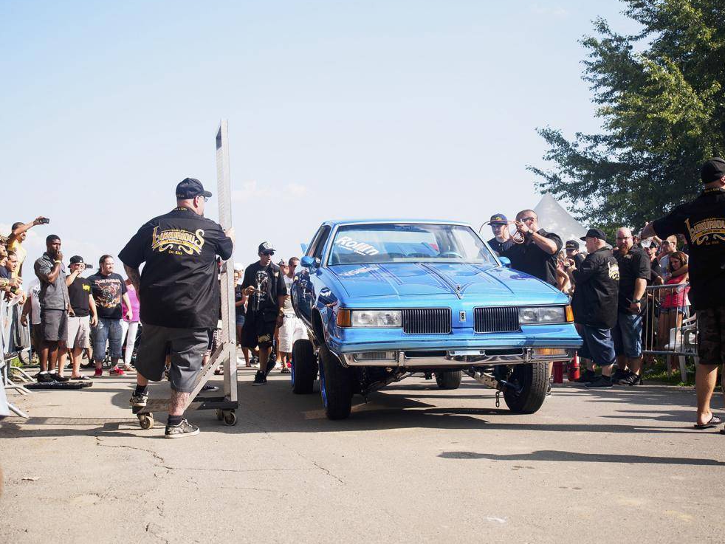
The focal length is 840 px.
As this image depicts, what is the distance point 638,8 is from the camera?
31.2m

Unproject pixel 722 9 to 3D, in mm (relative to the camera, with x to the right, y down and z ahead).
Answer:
(11068, -8059, 25760)

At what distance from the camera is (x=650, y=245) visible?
53.3ft

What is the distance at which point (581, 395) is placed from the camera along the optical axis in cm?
995

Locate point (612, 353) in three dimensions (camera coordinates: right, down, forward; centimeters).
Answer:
(330, 108, 1104)

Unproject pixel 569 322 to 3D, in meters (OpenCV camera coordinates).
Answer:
(1.80, 0.44, 7.26)

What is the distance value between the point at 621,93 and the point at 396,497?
28265mm

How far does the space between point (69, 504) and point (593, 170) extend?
1215 inches

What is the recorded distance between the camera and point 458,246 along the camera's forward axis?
8.87 m

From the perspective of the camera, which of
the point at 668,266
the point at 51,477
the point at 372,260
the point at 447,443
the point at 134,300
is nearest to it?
the point at 51,477

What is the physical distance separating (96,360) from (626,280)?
30.3ft

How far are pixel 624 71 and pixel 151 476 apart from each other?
28.9 metres

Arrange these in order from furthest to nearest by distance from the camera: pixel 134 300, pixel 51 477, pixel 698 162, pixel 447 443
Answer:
pixel 698 162 → pixel 134 300 → pixel 447 443 → pixel 51 477

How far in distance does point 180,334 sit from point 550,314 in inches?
124

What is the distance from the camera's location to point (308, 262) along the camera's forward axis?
8.74m

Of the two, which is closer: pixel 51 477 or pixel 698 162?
pixel 51 477

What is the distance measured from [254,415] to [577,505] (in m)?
4.40

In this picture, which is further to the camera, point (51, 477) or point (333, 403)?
point (333, 403)

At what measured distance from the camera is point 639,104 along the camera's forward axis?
2465cm

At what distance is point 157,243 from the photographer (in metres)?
7.00

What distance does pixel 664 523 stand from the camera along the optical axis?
4043 millimetres

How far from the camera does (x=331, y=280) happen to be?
7739mm

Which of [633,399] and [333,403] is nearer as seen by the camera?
[333,403]
